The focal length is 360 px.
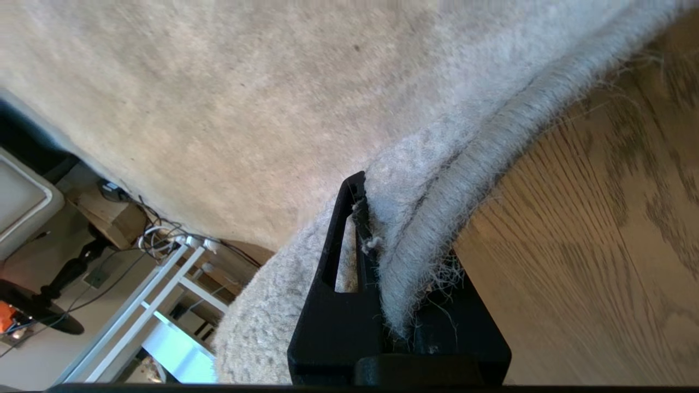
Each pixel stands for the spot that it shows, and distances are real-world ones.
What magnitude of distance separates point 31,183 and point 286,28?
1356 mm

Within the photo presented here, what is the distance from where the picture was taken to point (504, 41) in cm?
20.9

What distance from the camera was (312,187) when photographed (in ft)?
1.668

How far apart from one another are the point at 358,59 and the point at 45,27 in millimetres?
558

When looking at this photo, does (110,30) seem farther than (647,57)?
Yes

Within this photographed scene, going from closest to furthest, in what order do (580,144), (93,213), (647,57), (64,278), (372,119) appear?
(647,57) < (580,144) < (372,119) < (93,213) < (64,278)

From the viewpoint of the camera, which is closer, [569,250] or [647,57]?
[647,57]

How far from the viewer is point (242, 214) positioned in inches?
31.50

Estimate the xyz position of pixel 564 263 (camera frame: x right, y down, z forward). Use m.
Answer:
(0.224, 0.063, 0.367)

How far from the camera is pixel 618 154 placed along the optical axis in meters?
0.246

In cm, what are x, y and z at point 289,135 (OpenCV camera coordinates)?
(-7.0, -8.0, 42.4)

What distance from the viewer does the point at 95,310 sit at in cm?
204.1

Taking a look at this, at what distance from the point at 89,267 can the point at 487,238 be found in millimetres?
2325

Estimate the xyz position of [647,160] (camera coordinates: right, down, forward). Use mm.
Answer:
(204, -29, 239)

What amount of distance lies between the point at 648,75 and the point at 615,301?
0.268 meters

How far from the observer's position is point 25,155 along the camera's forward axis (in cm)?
132.9

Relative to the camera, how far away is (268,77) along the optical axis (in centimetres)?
35.8

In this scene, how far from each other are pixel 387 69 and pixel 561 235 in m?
0.228

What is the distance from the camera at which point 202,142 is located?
58.6 cm

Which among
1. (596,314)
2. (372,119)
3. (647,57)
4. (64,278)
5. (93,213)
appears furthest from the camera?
(64,278)

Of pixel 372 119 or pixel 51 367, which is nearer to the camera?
pixel 372 119

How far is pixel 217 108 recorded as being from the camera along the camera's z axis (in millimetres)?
464

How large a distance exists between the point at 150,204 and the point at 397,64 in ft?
4.426
